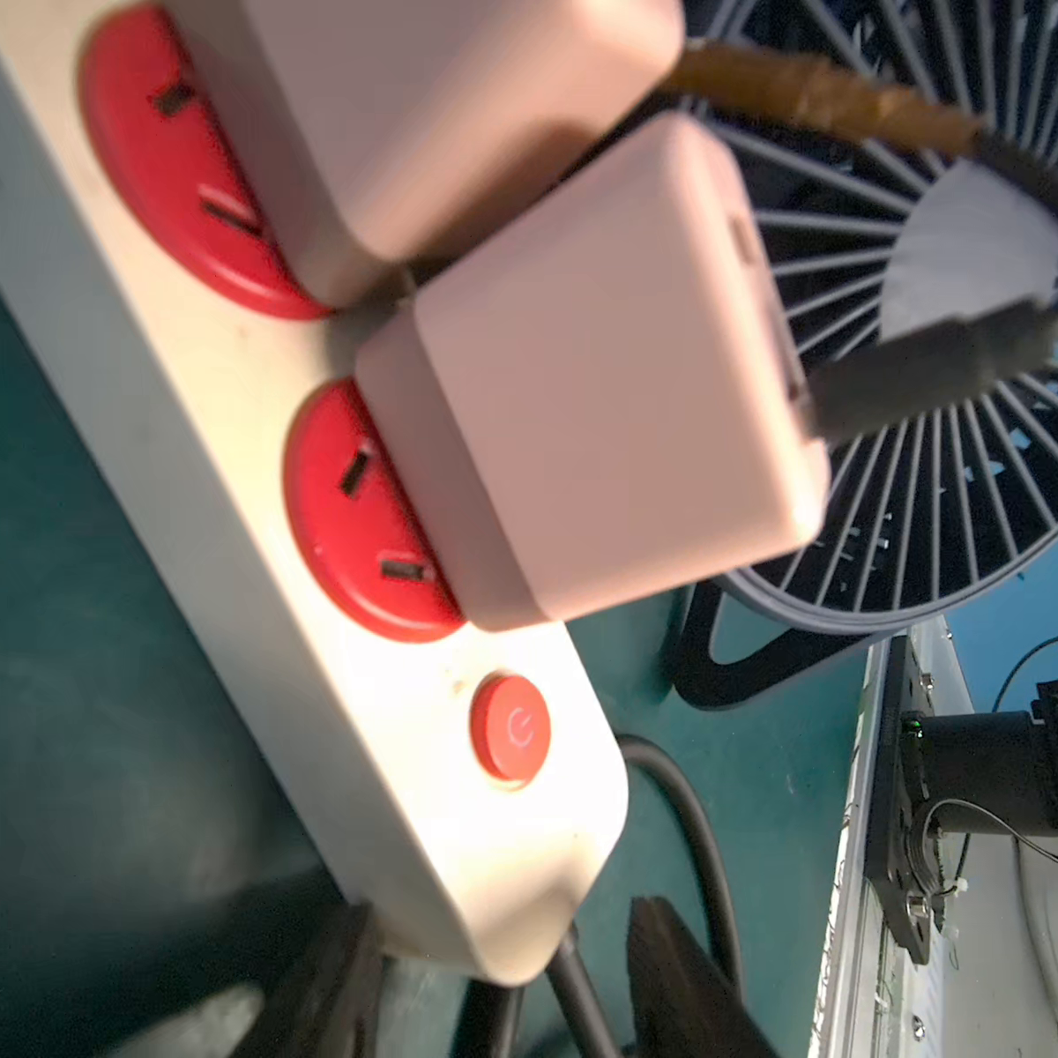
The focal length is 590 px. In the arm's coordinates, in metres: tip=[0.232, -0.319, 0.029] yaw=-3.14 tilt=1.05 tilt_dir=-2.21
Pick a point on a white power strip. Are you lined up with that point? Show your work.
White power strip: pixel (183, 380)
Where the gripper would land if lowered straight down: (509, 882)
Offset right in the image ~ -0.059 m
Offset up in the image ~ 0.057 m
Image right, in the arm's axes = (cos(yaw), sin(yaw)) = (cos(-3.14), sin(-3.14)) = (-1.000, -0.002)
Image up, in the arm's axes = (-sin(yaw), cos(yaw)) = (0.002, -1.000)
Move = offset right * image right + offset up * image up = -0.059 * (-1.000, -0.002) + 0.057 * (0.002, -1.000) = (0.059, -0.057) m
Goal = tip + move = (0.232, -0.319) + (0.059, -0.057) = (0.291, -0.376) m
Distance to move = sqrt(0.059**2 + (-0.057)**2) = 0.082 m
Lined up (within 0.02 m)? 0.082 >= 0.02, so no
